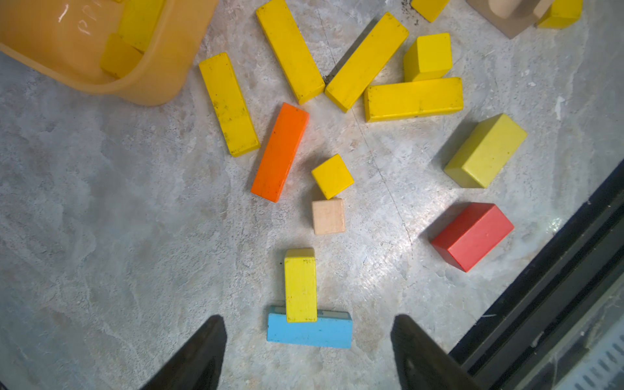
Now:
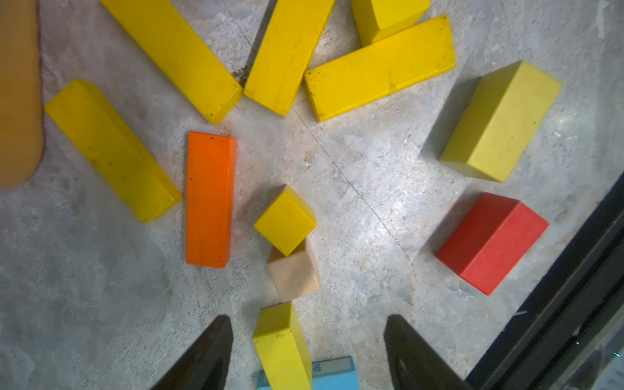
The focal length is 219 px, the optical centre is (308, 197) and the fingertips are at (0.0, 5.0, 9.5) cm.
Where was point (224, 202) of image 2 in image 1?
[291, 155]
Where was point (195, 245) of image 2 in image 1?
[261, 179]
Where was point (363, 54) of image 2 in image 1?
[405, 86]
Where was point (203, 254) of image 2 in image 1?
[264, 187]
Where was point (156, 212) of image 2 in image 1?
[242, 148]
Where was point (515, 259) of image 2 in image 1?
[489, 247]
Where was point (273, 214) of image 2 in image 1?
[326, 167]
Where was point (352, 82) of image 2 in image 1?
[396, 100]
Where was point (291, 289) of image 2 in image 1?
[324, 225]
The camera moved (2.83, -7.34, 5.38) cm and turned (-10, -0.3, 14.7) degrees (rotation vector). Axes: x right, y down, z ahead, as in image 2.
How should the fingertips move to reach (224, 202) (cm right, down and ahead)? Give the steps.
Match in image 1: (291, 155)
Lens distortion: small
With the camera's turn undone = (291, 155) rotated by (10, 0.3, -14.7) degrees = (276, 120)
Disparity in y = 120 - 202 = -82 px
Pixels from centre = 120 - 197 = -77 px
Depth = (focal length * move down - pixels from centre * move ahead) / disparity = (219 * (-7.34) - (-77) * 5.38) / (-82) = (-1607.46 - (-414.26)) / (-82) = -1193.2 / (-82) = 14.6 cm
Right of the camera = (x - centre x) * depth / focal length = (224 - 308) * 14.6 / 219 = -5.6 cm
Down from the camera = (y - centre y) * depth / focal length = (202 - 197) * 14.6 / 219 = 0.3 cm
From the fingertips = (right, down, depth) - fingertips = (-5.6, 0.3, 14.6) - (0.0, 5.0, 9.5) = (-5.6, -4.7, 5.1) cm
Between the fingers? no
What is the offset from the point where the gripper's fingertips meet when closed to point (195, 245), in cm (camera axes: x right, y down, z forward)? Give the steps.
Match in image 1: (261, 179)
Lens distortion: small
With the camera's turn undone = (261, 179) rotated by (10, 0.3, -14.7) degrees = (253, 153)
Disparity in y = 153 - 245 = -92 px
Pixels from centre = 153 - 197 = -44 px
Depth = (focal length * move down - pixels from centre * move ahead) / disparity = (219 * (-7.34) - (-44) * 5.38) / (-92) = (-1607.46 - (-236.72)) / (-92) = -1370.74 / (-92) = 14.9 cm
Right of the camera ~ -7.7 cm
Down from the camera ~ 3.1 cm
From the fingertips = (right, down, depth) - fingertips = (-7.7, 3.1, 14.9) - (0.0, 5.0, 9.5) = (-7.7, -1.9, 5.4) cm
Between the fingers? no
